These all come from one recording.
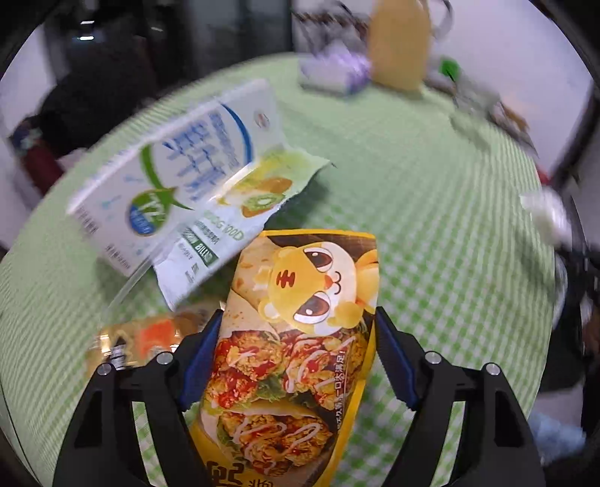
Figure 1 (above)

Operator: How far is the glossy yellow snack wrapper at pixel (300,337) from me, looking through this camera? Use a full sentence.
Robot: The camera is separated from the glossy yellow snack wrapper at pixel (300,337) by 10.5 cm.
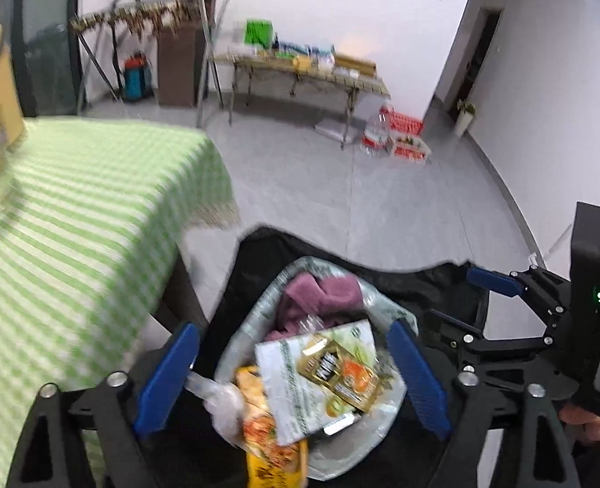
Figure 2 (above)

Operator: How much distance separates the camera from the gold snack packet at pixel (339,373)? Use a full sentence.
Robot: The gold snack packet at pixel (339,373) has a depth from the camera of 31.4 cm.
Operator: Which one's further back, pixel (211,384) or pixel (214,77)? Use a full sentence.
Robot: Between pixel (211,384) and pixel (214,77), the greater distance from the camera belongs to pixel (214,77).
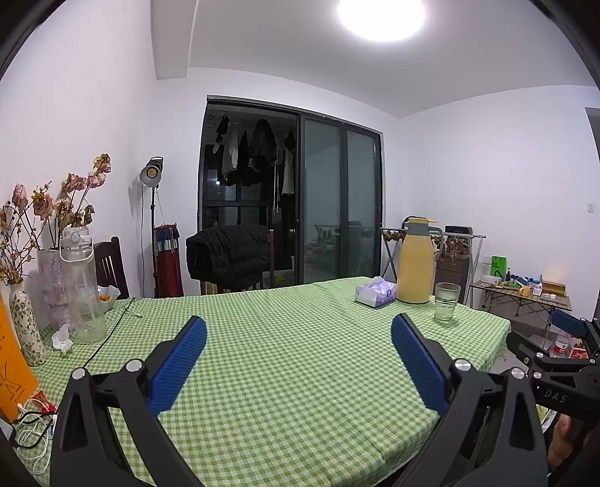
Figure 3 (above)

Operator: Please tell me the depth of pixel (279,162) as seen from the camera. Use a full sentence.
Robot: Measured from the camera, pixel (279,162) is 334.6 cm away.
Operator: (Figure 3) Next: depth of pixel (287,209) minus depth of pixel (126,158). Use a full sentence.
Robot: The camera's distance to pixel (287,209) is greater than its distance to pixel (126,158) by 228.7 cm.
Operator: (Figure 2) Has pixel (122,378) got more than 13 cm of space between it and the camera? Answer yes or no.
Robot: No.
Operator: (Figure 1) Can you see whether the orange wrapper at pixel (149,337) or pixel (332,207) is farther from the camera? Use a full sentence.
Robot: Measured from the camera, the farther of the orange wrapper at pixel (149,337) and pixel (332,207) is pixel (332,207).
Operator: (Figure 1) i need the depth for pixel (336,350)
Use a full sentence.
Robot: Looking through the camera, pixel (336,350) is about 10.1 cm away.
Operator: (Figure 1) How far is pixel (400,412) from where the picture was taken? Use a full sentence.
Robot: The camera is separated from pixel (400,412) by 12.6 cm.
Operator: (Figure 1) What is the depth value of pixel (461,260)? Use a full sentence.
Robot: From where the picture was taken, pixel (461,260) is about 18.7 cm away.
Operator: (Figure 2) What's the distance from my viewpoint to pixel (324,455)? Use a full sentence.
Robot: The z-distance from the camera to pixel (324,455) is 28.5 cm.
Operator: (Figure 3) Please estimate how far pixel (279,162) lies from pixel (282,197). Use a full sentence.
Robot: The direct distance between pixel (279,162) and pixel (282,197) works out to 55.2 cm.
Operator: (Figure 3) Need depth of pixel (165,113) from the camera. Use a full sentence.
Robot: The range from the camera to pixel (165,113) is 159.6 cm.
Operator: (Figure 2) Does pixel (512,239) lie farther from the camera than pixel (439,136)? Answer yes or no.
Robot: No.
